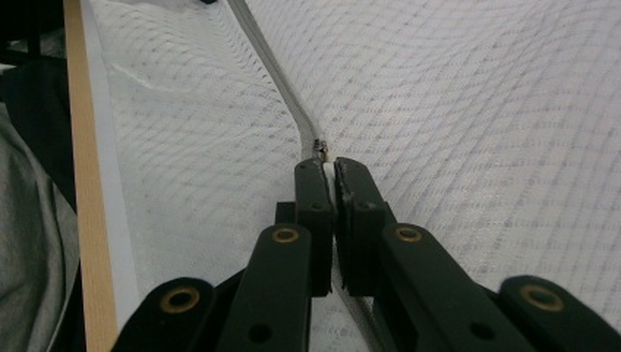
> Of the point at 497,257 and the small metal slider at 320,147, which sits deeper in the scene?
small metal slider at 320,147
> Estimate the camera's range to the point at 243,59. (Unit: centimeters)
18.1
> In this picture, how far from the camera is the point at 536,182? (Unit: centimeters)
12.2
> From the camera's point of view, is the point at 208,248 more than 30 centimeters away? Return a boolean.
false
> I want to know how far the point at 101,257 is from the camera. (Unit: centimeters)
16.7
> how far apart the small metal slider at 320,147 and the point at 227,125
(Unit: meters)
0.054
